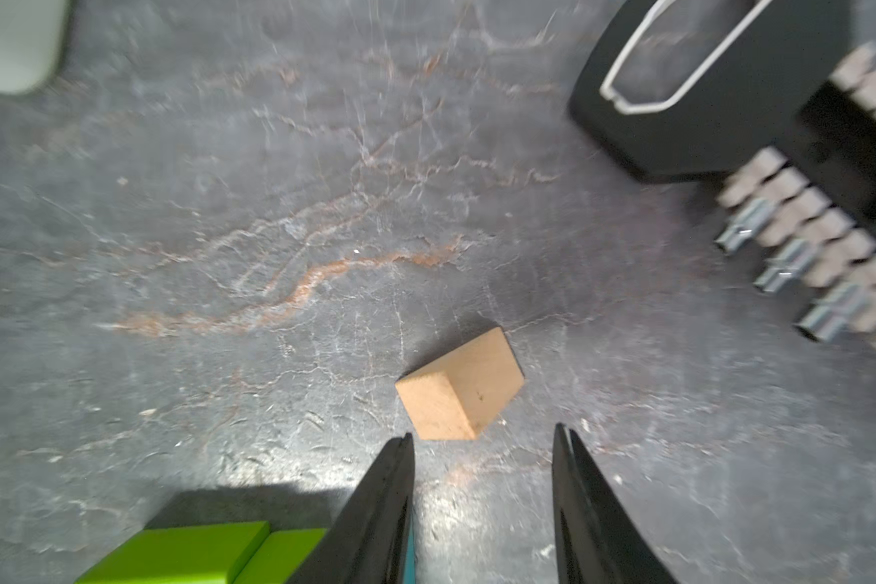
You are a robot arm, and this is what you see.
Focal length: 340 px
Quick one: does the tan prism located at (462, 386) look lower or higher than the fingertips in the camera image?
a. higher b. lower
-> a
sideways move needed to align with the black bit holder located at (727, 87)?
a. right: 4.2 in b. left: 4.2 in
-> a
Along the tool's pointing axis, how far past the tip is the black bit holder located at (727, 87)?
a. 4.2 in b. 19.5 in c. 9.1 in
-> a
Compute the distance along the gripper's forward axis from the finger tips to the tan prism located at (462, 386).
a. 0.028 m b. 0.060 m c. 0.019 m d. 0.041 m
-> d
